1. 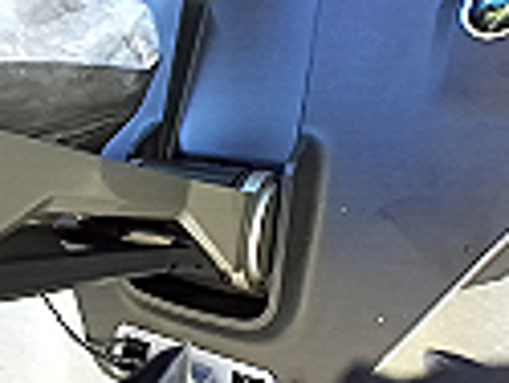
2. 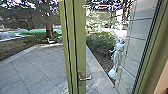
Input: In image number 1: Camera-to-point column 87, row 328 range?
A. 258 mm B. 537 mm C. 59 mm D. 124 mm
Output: B.
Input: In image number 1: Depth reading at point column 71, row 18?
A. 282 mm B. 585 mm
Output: A.
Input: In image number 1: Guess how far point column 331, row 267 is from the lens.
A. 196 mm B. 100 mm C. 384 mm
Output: C.
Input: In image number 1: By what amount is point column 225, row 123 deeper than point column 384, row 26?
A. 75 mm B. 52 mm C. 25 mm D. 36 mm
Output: A.
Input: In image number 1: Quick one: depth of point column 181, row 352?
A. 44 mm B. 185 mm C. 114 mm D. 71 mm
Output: C.
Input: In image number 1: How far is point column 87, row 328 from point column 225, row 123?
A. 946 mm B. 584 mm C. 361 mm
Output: C.
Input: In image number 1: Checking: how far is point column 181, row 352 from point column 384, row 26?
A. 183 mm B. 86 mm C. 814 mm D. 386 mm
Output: D.
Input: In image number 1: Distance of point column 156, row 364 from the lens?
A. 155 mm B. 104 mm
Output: B.
